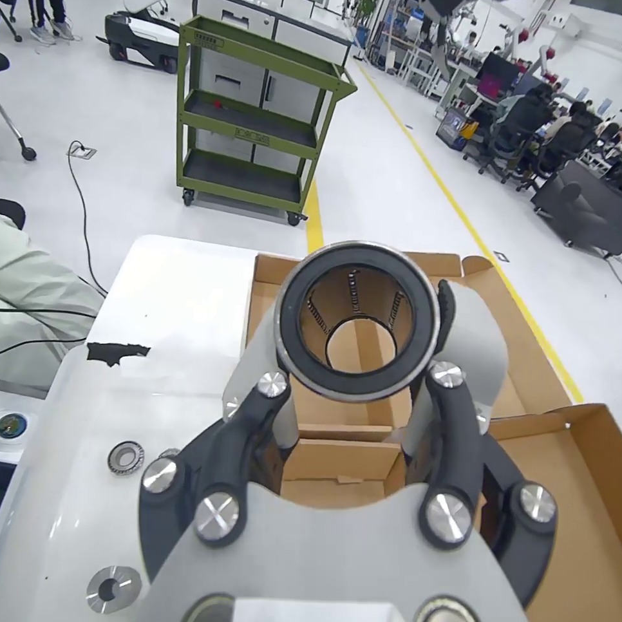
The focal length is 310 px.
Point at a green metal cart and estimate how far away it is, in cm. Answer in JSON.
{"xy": [203, 170], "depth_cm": 158.8}
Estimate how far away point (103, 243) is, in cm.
126.6
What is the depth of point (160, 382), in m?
0.43
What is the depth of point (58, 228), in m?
1.23
